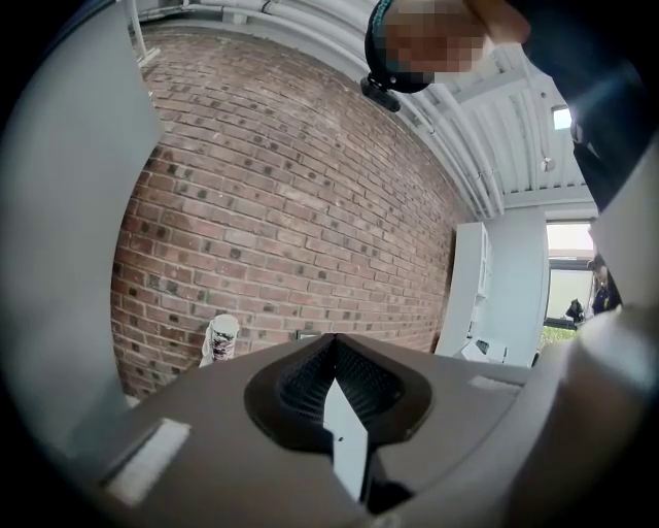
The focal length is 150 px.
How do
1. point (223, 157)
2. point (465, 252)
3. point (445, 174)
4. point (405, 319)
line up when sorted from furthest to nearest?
point (445, 174) > point (465, 252) > point (405, 319) > point (223, 157)

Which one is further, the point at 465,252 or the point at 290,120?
the point at 465,252

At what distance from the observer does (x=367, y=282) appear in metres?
0.787

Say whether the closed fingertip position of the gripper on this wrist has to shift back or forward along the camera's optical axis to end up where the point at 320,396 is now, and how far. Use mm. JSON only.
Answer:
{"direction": "back", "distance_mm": 26}

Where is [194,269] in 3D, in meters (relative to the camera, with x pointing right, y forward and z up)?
(-0.466, 0.434, -0.030)

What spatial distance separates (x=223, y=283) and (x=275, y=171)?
463mm

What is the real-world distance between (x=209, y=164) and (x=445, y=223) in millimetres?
1717

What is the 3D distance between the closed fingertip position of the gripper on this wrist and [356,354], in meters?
0.029

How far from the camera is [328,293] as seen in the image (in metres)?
0.684

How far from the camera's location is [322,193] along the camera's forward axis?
650 mm

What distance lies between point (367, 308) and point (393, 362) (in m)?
0.775

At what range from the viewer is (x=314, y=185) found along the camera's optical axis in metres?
0.629

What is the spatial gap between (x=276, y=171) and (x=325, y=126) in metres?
0.383

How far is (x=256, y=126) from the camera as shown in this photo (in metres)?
0.491

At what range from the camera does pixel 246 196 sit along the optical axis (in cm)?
50.6

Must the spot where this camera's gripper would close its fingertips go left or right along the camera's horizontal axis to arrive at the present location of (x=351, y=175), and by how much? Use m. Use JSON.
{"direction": "right", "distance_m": 0.098}

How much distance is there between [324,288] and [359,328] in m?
0.318

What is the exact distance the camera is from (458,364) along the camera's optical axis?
55mm

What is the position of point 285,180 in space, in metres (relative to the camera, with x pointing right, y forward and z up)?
(-0.178, 0.570, 0.320)

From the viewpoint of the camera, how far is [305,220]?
0.619 metres

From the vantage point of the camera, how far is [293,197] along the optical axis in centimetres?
59.1

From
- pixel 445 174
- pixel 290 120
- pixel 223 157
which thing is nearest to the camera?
pixel 223 157

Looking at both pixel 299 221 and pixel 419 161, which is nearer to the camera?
pixel 299 221

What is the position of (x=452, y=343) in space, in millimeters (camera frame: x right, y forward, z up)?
(1066, 1057, -724)

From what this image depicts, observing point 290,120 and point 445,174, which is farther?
point 445,174

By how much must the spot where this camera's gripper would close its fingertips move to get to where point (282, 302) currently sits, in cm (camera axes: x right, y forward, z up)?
(-19.6, 47.9, -11.1)

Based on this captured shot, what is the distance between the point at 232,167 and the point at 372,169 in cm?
69.4
